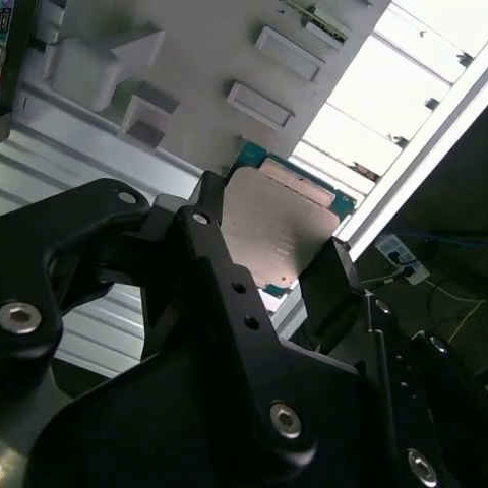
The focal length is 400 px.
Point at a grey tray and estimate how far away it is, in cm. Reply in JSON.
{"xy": [227, 52], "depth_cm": 32.5}
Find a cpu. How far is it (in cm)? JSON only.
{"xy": [282, 229], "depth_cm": 14.8}
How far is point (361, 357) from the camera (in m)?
0.100
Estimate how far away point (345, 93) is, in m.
0.344
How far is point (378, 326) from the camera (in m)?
0.107
